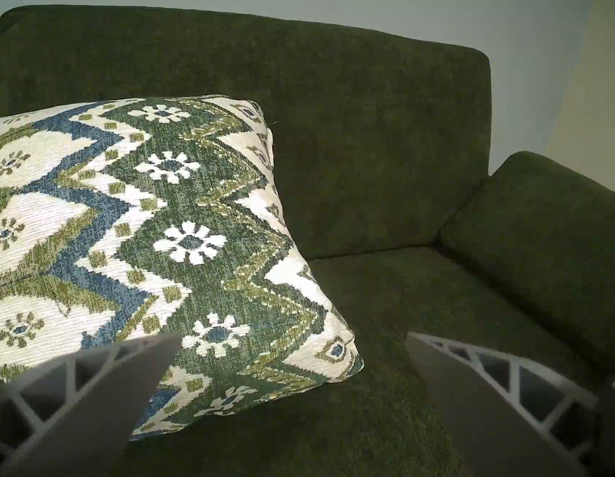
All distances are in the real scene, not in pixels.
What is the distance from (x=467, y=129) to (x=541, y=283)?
36.9 centimetres

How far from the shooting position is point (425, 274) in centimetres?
68.4

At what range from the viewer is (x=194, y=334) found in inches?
11.46

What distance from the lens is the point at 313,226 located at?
25.57 inches

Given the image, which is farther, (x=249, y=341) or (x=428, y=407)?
(x=428, y=407)

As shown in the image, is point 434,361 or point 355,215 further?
point 355,215

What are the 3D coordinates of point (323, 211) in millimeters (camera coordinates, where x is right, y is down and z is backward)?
(31, -50, -648)

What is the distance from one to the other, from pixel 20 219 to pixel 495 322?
670 millimetres

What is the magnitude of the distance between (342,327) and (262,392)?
111 mm

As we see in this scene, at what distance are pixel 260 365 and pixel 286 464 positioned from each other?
0.119 meters

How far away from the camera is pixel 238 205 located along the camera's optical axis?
34.3 centimetres

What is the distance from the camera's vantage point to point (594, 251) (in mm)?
526

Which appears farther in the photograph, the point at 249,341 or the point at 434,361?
the point at 249,341

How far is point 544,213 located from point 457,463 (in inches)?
18.50

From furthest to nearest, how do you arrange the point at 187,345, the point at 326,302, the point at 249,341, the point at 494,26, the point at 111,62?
the point at 494,26, the point at 111,62, the point at 326,302, the point at 249,341, the point at 187,345

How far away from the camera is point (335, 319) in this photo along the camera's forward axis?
368mm

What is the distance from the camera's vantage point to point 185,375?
0.943 ft

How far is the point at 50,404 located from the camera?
0.068m

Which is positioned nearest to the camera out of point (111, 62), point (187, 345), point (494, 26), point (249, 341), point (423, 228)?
point (187, 345)

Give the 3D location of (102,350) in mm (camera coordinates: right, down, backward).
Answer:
(-51, 28, -82)

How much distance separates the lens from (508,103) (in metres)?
1.319

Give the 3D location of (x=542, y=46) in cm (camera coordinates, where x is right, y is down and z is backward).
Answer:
(91.9, -74.7, -122.3)

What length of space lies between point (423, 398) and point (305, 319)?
21.8 centimetres
